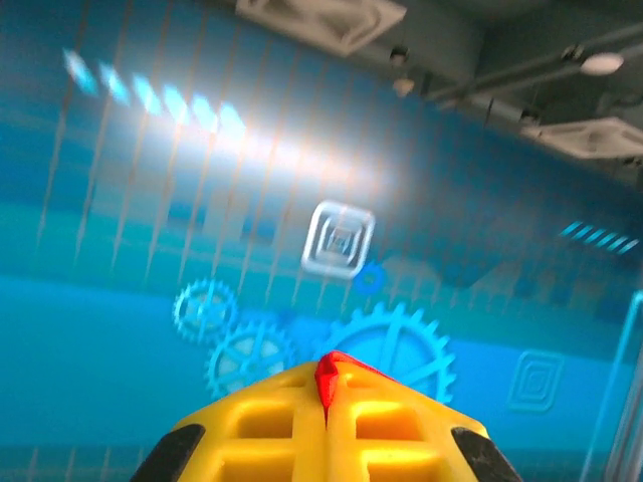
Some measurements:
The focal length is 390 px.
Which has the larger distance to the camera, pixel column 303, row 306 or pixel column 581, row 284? pixel column 581, row 284
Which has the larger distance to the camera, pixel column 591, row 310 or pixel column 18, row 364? pixel column 591, row 310
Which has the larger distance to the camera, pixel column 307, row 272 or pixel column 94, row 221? pixel column 307, row 272
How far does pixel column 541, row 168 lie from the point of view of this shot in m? 0.639 metres
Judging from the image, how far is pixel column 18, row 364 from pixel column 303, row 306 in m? 0.330 metres
